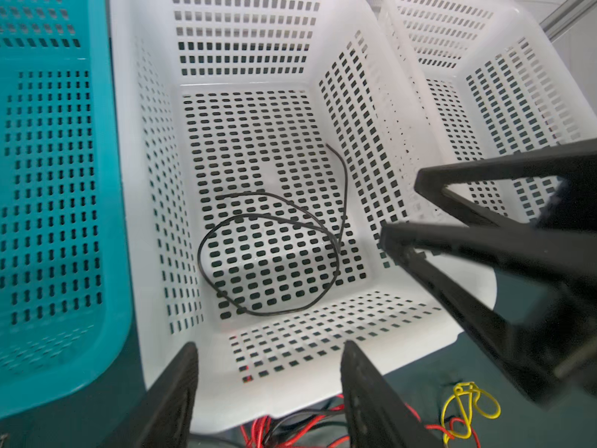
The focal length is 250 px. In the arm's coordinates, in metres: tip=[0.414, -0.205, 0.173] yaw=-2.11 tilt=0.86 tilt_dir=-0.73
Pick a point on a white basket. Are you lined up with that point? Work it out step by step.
White basket: at (269, 361)
Spot straight below the gripper: (233, 339)
Offset right in the picture ≈ 0.020 m
Offset up in the picture ≈ -0.010 m
Picture right, in the arm's axes = (cos(yaw), sin(yaw)) = (cos(-2.11), sin(-2.11)) = (-0.513, -0.858)
Picture up, in the arm's axes = (-sin(yaw), cos(yaw)) = (0.858, -0.513)
Move = offset right × picture right + offset up × picture up = 0.020 × (-0.513, -0.858) + (-0.010) × (0.858, -0.513) = (-0.019, -0.012) m
Goal = tip + move = (0.414, -0.205) + (-0.019, -0.012) = (0.395, -0.217) m
Distance to move = √((-0.019)² + (-0.012)²) = 0.022 m
Lined up (within 0.02 m)? 0.022 ≥ 0.02, so no
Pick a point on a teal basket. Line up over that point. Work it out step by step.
Teal basket: at (22, 286)
Spot straight below the gripper: (233, 339)
Offset right in the picture ≈ -0.181 m
Offset up in the picture ≈ 0.041 m
Picture right, in the arm's axes = (cos(yaw), sin(yaw)) = (cos(-2.11), sin(-2.11)) = (-0.513, -0.858)
Picture up, in the arm's axes = (-sin(yaw), cos(yaw)) = (0.858, -0.513)
Move = offset right × picture right + offset up × picture up = -0.181 × (-0.513, -0.858) + 0.041 × (0.858, -0.513) = (0.128, 0.134) m
Goal = tip + move = (0.414, -0.205) + (0.128, 0.134) = (0.542, -0.071) m
Distance to move = √(0.128² + 0.134²) = 0.185 m
Lined up before moving (within 0.02 m)? 0.185 ≥ 0.02, so no
